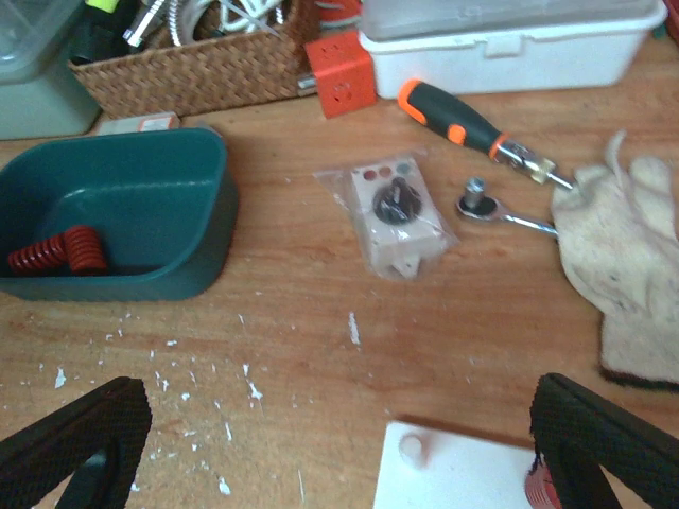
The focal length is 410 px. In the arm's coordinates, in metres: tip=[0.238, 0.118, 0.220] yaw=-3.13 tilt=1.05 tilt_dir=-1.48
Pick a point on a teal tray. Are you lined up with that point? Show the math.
Teal tray: at (156, 193)
Going straight down, the gripper lands at: (389, 471)
Offset right in the image ≈ -0.231 m
Offset up in the image ≈ 0.265 m
Image right, in the arm's axes = (cos(yaw), sin(yaw)) = (cos(-3.13), sin(-3.13)) = (-1.000, -0.012)
Image up, in the arm's axes = (-sin(yaw), cos(yaw)) = (0.012, -1.000)
Move = offset right * image right + offset up * image up = -0.231 * (-1.000, -0.012) + 0.265 * (0.012, -1.000) = (0.234, -0.262) m
New position = tip + move = (0.238, 0.118) + (0.234, -0.262) = (0.472, -0.144) m
Distance to move = sqrt(0.234^2 + (-0.262)^2) = 0.351 m
Lined up (within 0.02 m)? 0.351 >= 0.02, so no
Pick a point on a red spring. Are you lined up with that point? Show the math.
Red spring: at (81, 239)
Going straight down, the gripper lands at: (389, 471)
Offset right in the image ≈ -0.276 m
Offset up in the image ≈ 0.193 m
Image right, in the arm's axes = (cos(yaw), sin(yaw)) = (cos(-3.13), sin(-3.13)) = (-1.000, -0.012)
Image up, in the arm's axes = (-sin(yaw), cos(yaw)) = (0.012, -1.000)
Move = offset right * image right + offset up * image up = -0.276 * (-1.000, -0.012) + 0.193 * (0.012, -1.000) = (0.278, -0.190) m
New position = tip + move = (0.238, 0.118) + (0.278, -0.190) = (0.516, -0.072) m
Distance to move = sqrt(0.278^2 + (-0.190)^2) = 0.337 m
Lined up (within 0.02 m)? 0.337 >= 0.02, so no
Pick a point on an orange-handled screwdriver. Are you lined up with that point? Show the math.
Orange-handled screwdriver: at (430, 105)
Going straight down, the gripper lands at: (389, 471)
Offset right in the image ≈ 0.060 m
Offset up in the image ≈ 0.311 m
Image right, in the arm's axes = (cos(yaw), sin(yaw)) = (cos(-3.13), sin(-3.13)) = (-1.000, -0.012)
Image up, in the arm's axes = (-sin(yaw), cos(yaw)) = (0.012, -1.000)
Move = offset right * image right + offset up * image up = 0.060 * (-1.000, -0.012) + 0.311 * (0.012, -1.000) = (-0.056, -0.312) m
New position = tip + move = (0.238, 0.118) + (-0.056, -0.312) = (0.182, -0.194) m
Distance to move = sqrt((-0.056)^2 + (-0.312)^2) = 0.317 m
Lined up (within 0.02 m)? 0.317 >= 0.02, so no
